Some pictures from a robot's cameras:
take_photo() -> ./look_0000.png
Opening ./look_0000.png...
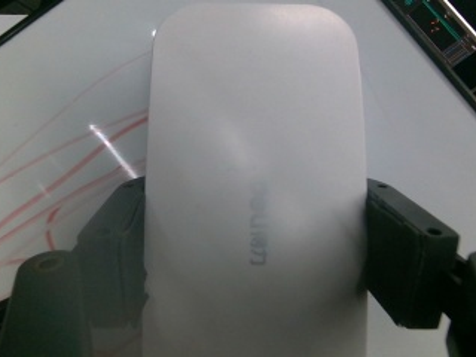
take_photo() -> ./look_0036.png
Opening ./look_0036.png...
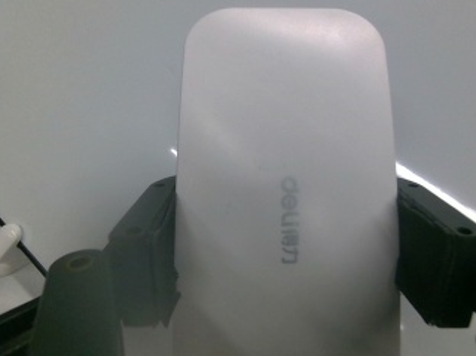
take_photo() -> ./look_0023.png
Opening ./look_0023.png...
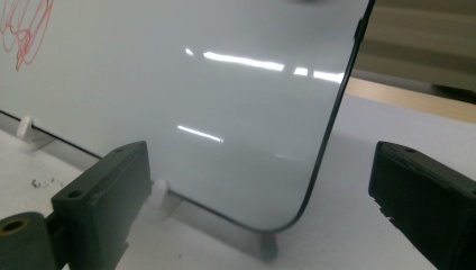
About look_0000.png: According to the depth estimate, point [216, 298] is 8 cm from the camera.
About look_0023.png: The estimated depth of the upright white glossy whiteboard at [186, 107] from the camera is 18 cm.
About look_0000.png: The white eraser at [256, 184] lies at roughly 9 cm from the camera.
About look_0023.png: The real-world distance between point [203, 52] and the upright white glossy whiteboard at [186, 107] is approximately 4 cm.
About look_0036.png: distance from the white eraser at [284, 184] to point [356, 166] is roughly 2 cm
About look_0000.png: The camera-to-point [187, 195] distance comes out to 9 cm.
